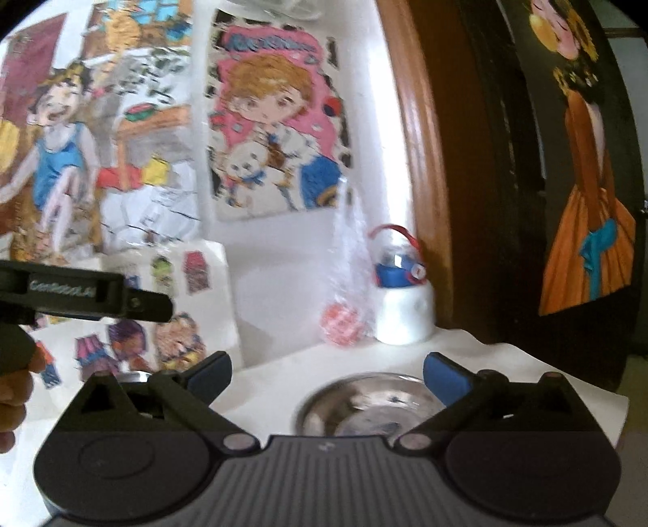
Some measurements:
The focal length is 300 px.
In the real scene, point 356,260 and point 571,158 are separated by 719 millimetres, point to point.
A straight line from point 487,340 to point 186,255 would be 663 millimetres long.
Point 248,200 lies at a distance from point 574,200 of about 837 millimetres.
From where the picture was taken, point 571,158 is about 574 millimetres away.
